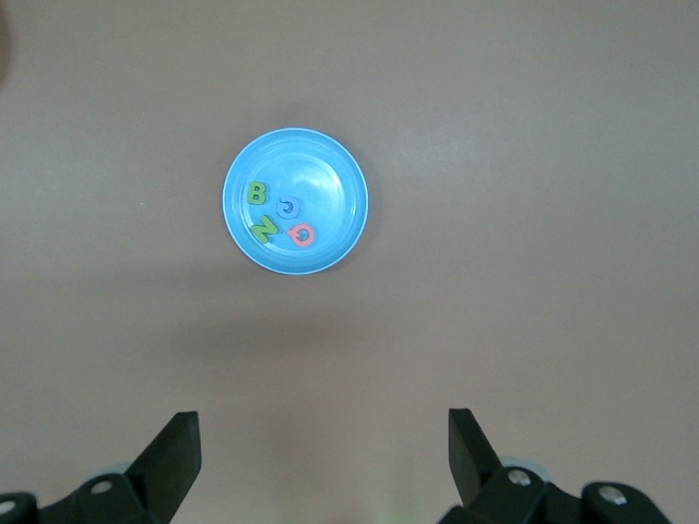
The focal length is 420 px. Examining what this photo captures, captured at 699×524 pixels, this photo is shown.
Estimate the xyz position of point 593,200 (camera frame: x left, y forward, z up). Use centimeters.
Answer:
(-33.8, 58.8, 8.9)

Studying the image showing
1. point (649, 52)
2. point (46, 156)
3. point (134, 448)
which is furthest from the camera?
point (134, 448)

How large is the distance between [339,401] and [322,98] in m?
0.438

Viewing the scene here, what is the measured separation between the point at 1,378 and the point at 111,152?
39.0 cm

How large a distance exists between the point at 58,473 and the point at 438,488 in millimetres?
598

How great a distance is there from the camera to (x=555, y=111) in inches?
22.55

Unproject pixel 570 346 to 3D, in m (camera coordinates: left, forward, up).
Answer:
(-0.321, 0.617, -0.122)

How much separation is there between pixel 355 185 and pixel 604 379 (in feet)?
1.531

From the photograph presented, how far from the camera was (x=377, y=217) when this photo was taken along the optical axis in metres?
0.598

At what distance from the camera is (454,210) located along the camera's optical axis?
594mm

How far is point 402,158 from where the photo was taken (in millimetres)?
586

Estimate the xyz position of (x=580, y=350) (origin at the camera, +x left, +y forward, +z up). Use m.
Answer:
(-0.336, 0.618, -0.128)

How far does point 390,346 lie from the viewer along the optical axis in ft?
2.044

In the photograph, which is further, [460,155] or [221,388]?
[221,388]

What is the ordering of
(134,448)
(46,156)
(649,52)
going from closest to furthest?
1. (649,52)
2. (46,156)
3. (134,448)

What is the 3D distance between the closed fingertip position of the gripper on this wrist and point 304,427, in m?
0.518

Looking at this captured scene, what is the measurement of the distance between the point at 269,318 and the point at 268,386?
4.20 inches

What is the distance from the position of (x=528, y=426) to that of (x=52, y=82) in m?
0.846

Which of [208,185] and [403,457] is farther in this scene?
[403,457]

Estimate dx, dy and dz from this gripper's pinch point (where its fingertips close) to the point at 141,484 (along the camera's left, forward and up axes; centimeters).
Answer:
(4.6, -5.1, 0.0)

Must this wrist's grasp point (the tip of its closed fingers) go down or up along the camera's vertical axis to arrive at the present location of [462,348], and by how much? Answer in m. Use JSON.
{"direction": "down", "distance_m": 0.065}

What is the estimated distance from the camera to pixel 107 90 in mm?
582

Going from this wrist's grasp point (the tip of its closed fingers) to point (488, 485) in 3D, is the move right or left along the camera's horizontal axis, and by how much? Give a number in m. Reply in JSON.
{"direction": "right", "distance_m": 0.045}

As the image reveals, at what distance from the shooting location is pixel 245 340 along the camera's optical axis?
627mm

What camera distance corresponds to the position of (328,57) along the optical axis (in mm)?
570

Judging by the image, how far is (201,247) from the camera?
2.000 ft
